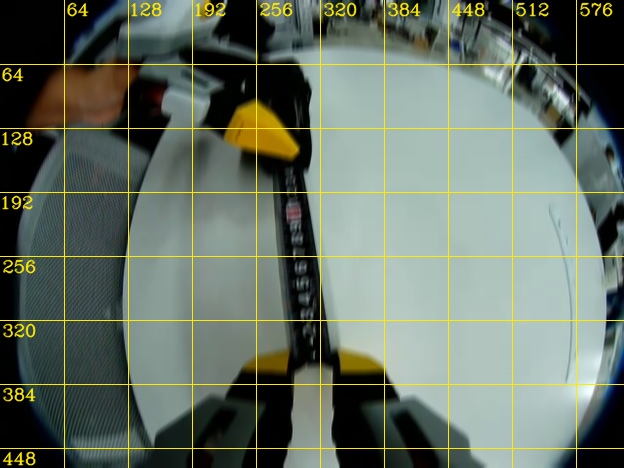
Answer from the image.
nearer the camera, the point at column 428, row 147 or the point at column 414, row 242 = point at column 414, row 242
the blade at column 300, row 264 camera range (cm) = 12.1
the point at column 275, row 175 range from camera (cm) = 14.3
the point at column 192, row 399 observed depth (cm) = 11.4
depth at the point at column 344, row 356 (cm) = 9.2
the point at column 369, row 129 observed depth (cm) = 17.6
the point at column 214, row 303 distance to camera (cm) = 13.7
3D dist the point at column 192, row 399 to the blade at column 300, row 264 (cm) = 14.9
